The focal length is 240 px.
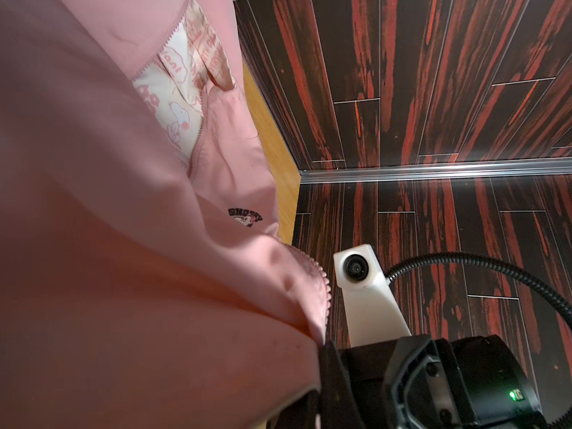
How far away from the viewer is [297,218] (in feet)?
2.702

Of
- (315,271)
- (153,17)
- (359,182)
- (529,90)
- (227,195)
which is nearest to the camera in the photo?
(315,271)

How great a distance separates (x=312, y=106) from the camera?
0.604 metres

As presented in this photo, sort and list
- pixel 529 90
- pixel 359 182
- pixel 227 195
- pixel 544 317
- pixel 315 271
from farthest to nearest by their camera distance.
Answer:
pixel 359 182, pixel 544 317, pixel 529 90, pixel 227 195, pixel 315 271

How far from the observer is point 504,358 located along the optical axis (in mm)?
151

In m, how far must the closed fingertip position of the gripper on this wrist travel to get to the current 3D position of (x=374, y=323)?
0.106

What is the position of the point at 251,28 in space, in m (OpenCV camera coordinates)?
(-0.062, -0.329, 0.473)

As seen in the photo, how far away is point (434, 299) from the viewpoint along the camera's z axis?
587 mm

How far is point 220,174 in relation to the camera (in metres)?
0.378

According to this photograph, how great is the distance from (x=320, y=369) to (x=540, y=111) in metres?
0.741

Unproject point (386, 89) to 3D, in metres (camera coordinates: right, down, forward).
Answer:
(0.226, -0.260, 0.515)

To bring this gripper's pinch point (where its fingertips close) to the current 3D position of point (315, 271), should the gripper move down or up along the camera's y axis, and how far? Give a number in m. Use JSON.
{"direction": "up", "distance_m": 0.025}

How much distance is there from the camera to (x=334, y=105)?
1.921 ft

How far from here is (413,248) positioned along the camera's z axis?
0.655 m

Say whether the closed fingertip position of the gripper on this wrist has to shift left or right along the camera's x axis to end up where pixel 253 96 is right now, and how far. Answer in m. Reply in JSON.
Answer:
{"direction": "left", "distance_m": 0.075}

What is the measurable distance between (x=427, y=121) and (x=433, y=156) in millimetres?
151

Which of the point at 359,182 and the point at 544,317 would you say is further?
the point at 359,182

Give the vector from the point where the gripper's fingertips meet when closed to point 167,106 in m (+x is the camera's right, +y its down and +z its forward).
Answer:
(-0.156, -0.178, 0.231)

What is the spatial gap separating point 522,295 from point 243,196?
691mm

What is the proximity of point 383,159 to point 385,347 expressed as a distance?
2.225 feet

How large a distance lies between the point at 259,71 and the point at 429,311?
2.238 feet

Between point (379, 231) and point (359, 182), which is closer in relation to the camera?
point (379, 231)

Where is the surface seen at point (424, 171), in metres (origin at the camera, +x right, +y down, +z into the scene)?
(0.441, -0.128, 0.719)

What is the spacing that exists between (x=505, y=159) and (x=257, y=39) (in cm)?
72.6

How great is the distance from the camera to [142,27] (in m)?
0.242

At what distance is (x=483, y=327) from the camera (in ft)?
1.727

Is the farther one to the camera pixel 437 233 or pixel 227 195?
pixel 437 233
